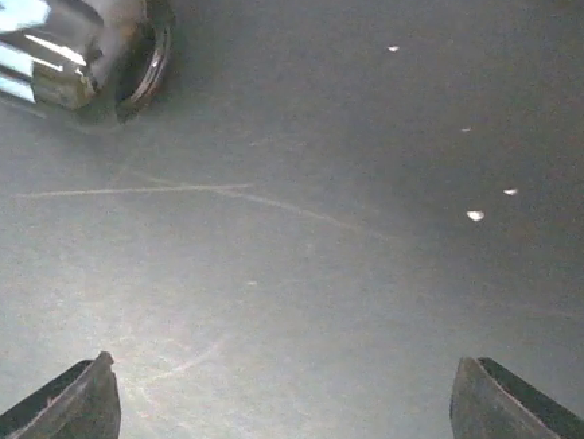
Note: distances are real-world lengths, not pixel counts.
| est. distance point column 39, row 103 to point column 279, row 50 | 4 inches |
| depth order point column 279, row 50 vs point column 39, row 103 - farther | point column 279, row 50 |
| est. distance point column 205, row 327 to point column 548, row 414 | 7 inches |
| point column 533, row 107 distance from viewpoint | 9 inches |
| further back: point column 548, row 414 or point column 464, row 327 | point column 464, row 327 |
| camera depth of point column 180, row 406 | 9 inches |
